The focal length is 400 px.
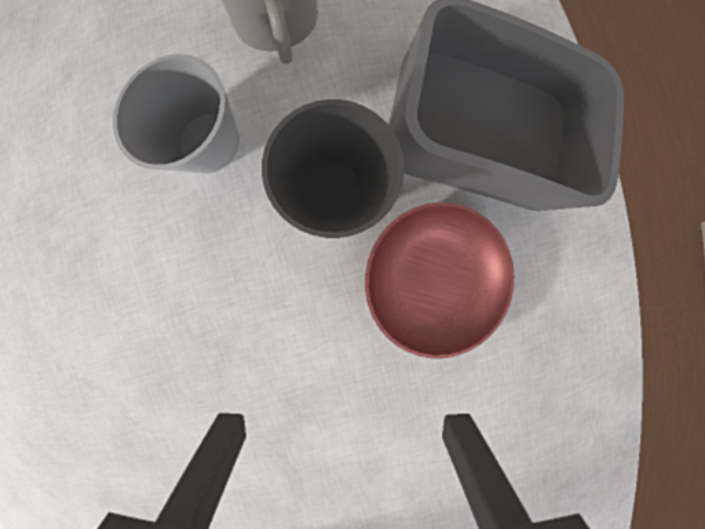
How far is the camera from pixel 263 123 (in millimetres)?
312

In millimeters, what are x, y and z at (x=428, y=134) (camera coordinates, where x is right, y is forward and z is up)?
(64, 319, 109)

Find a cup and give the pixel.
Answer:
(332, 168)

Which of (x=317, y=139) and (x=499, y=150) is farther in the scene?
(x=499, y=150)

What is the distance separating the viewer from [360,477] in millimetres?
341

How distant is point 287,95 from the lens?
0.312 m

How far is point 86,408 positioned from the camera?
1.045ft

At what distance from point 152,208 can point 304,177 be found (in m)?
0.135

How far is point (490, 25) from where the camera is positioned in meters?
0.246

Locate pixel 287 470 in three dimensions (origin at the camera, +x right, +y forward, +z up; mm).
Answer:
(-61, 335, -192)

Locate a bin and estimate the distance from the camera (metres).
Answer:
(507, 109), 0.321 metres

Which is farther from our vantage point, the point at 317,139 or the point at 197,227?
the point at 197,227

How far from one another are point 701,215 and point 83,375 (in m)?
2.055

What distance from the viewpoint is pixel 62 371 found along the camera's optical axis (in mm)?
314

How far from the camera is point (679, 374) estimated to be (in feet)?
4.333

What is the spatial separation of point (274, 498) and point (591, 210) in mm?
415

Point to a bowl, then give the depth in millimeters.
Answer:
(439, 280), 327 millimeters

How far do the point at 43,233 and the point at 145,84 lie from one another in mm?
198

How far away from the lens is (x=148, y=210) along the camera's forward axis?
0.311 m

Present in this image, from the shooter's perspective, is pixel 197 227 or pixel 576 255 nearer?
pixel 197 227
